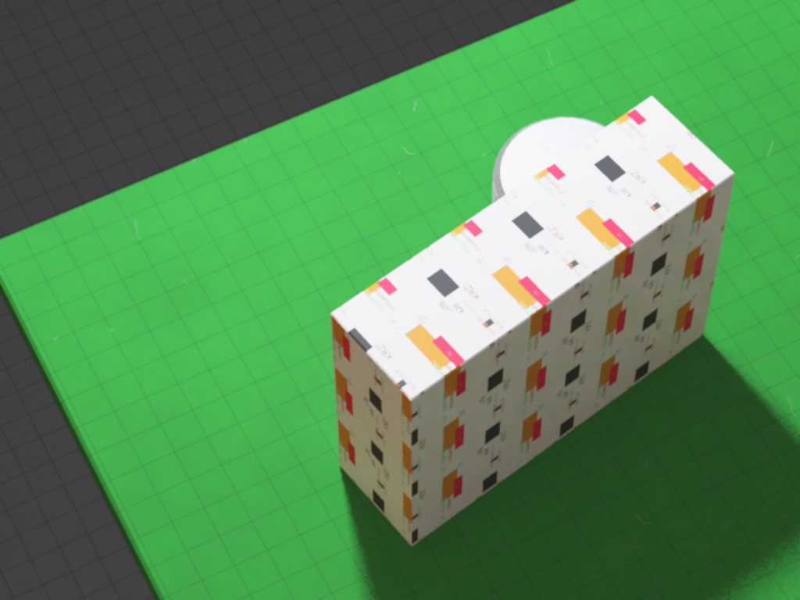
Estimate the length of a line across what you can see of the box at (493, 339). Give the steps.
True span ≈ 25.8 cm
Edge pixels: (338, 453), (729, 169)
Span in pixels = sqrt((729 - 338)^2 + (453 - 169)^2) = 483 px
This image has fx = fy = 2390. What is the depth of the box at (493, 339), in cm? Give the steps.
Depth = focal length * true span / span in pixels = 2390 * 25.8 / 483 = 127.7 cm
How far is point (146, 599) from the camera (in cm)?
221.3
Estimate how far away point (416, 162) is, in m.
1.407
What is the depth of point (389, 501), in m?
1.261
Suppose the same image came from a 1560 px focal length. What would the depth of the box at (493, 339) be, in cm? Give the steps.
Depth = focal length * true span / span in pixels = 1560 * 25.8 / 483 = 83.3 cm
